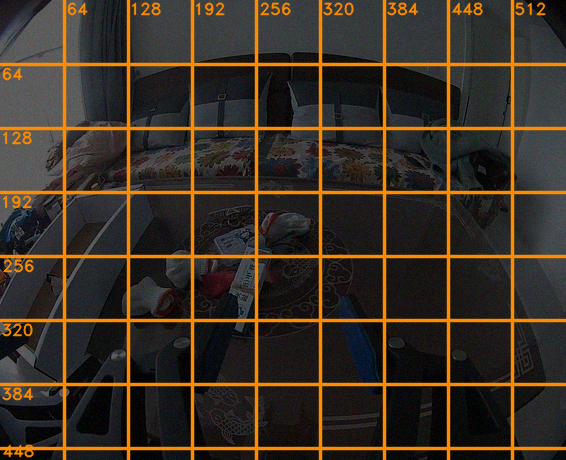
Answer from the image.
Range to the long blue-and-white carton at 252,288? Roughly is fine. Approximately 33 centimeters
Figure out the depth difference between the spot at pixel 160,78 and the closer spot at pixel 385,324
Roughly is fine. Approximately 96 centimeters
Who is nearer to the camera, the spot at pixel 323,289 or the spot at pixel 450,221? The spot at pixel 323,289
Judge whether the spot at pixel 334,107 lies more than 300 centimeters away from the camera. Nope
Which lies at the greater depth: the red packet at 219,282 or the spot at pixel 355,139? The spot at pixel 355,139
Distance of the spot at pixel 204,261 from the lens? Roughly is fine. Approximately 38 centimeters
